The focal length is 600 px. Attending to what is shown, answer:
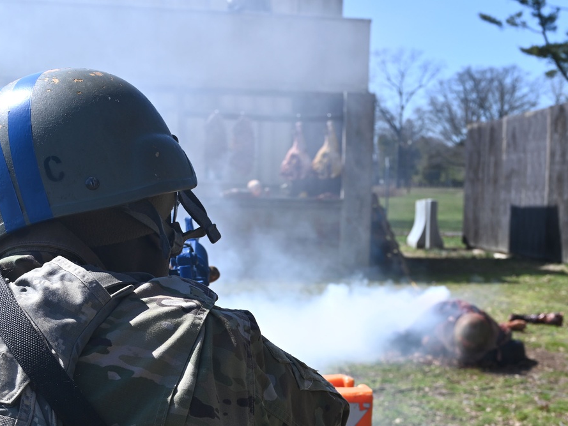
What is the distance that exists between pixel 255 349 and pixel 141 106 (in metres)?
0.74

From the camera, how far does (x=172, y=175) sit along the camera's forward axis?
5.14 ft

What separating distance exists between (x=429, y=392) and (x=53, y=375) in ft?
13.2

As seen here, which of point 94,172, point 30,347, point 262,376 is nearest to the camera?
point 30,347

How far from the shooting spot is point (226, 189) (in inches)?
449

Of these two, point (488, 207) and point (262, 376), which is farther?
point (488, 207)

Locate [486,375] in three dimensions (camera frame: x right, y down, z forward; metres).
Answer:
(1.68, 1.35, 4.98)

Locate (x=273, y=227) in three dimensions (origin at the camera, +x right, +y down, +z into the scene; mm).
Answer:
(-179, 230, 9756)

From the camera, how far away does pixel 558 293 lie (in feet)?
27.2

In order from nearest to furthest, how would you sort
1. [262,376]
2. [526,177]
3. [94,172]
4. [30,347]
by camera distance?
1. [30,347]
2. [262,376]
3. [94,172]
4. [526,177]

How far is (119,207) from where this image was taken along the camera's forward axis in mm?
1443

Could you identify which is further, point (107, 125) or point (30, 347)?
point (107, 125)

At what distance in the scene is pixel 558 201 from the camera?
1090 cm

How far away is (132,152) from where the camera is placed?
4.97 feet

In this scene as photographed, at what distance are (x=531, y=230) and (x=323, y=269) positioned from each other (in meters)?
4.53

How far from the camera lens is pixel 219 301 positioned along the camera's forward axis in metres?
5.93

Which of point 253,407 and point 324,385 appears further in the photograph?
point 324,385

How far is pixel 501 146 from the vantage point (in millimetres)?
12866

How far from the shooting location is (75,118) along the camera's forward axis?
144cm

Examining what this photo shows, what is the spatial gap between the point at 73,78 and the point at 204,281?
111cm

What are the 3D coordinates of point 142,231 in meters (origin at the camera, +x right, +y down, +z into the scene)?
(-0.34, 0.04, 1.42)

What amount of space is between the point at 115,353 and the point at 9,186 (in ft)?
1.98

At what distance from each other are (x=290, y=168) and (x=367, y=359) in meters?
5.74
